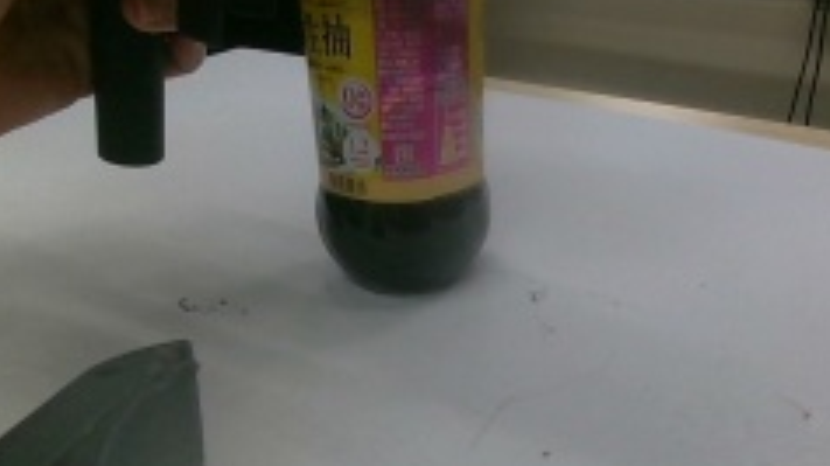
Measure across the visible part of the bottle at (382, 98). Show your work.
Real size ≈ 5.8 cm
Edges: (312, 100), (480, 96)
Size in the image = √((480 − 312)² + (100 − 96)²) = 168 px
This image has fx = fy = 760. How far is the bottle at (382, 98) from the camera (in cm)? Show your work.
Distance from the camera = focal length × real size ÷ size in the image = 760 × 5.8 ÷ 168 = 26.2 cm
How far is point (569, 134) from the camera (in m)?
0.443
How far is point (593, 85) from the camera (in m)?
1.645
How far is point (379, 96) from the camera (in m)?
0.250
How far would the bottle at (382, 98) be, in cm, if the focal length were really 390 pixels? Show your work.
Distance from the camera = focal length × real size ÷ size in the image = 390 × 5.8 ÷ 168 = 13.5 cm
